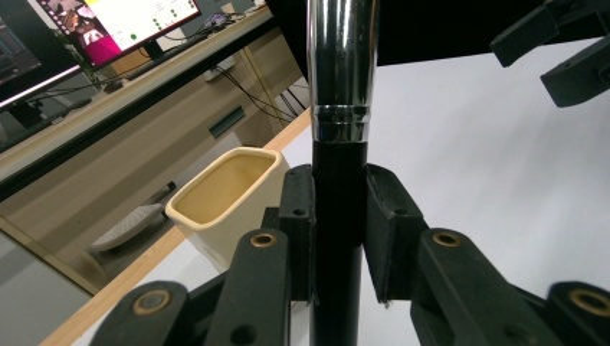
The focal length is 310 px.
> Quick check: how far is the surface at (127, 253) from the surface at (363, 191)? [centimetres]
197 centimeters.
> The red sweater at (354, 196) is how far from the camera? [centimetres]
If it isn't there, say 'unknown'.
unknown
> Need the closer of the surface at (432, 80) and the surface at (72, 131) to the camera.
The surface at (432, 80).
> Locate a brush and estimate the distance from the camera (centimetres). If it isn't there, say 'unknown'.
(338, 179), 8 centimeters
